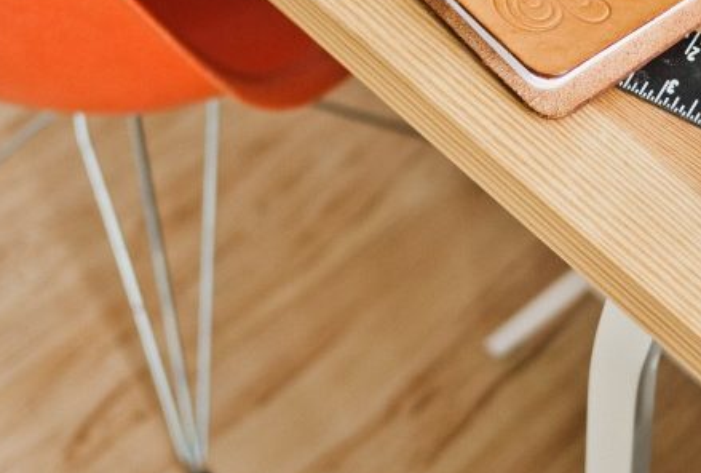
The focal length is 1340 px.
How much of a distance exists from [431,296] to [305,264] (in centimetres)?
14

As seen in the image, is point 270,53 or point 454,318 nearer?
point 270,53

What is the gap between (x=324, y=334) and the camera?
144cm

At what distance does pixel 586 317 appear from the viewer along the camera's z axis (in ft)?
4.81

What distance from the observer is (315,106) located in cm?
154

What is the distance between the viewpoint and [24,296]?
4.74 feet

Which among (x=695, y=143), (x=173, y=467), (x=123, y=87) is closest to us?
(x=695, y=143)

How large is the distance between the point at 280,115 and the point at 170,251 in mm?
217

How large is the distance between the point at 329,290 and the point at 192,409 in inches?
8.0

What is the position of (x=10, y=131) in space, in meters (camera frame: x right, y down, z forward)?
(-0.39, -0.12, 1.54)

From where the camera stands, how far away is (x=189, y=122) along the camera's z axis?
1.55 meters

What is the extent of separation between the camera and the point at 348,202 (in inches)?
59.5

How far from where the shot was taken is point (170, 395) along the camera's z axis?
1346mm

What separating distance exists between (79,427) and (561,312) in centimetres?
53

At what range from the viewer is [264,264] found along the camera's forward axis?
4.83 feet

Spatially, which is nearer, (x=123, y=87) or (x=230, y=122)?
(x=123, y=87)

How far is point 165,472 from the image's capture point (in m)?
1.36

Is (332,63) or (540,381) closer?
(332,63)

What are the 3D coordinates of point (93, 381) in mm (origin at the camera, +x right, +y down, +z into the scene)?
(-267, 150, 1404)

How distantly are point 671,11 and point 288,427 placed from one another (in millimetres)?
802

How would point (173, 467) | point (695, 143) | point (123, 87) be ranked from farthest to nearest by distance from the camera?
point (173, 467)
point (123, 87)
point (695, 143)

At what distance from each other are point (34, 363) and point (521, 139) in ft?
2.77

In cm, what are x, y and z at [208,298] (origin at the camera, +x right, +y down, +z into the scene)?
(-14, 6, 130)
